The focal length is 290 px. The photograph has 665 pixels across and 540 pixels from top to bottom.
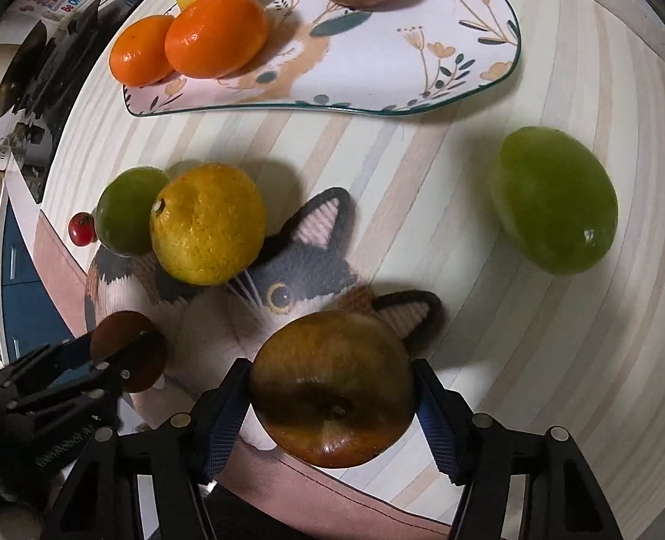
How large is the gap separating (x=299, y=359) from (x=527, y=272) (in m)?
0.111

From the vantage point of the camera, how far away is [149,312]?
170 millimetres

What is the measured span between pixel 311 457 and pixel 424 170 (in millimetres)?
130

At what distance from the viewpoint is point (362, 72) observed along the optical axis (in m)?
0.121

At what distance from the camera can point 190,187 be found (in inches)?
3.85

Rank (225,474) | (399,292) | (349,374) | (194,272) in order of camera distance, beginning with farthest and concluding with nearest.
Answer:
(225,474), (399,292), (194,272), (349,374)

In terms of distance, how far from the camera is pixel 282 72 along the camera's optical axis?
0.131 meters

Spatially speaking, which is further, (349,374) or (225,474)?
(225,474)

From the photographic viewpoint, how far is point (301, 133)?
13.9 cm

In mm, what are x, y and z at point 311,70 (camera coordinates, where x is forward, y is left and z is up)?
(128, 11, 109)

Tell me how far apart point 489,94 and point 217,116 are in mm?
158

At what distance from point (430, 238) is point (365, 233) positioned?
30 mm

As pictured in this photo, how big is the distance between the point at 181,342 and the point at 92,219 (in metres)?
0.143

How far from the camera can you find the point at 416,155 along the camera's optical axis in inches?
4.93

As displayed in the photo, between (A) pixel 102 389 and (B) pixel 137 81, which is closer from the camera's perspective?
(A) pixel 102 389

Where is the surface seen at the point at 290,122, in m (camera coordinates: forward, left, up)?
(0.140, 0.022, 0.081)

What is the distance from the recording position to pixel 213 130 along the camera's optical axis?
15.2cm

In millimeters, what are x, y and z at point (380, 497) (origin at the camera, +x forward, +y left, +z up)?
(133, -30, -140)

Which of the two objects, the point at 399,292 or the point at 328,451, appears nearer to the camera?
the point at 328,451

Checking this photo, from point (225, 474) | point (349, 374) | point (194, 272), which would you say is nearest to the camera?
point (349, 374)

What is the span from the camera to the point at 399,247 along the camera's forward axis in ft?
0.423

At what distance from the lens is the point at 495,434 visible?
61 mm

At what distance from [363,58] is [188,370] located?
0.213m
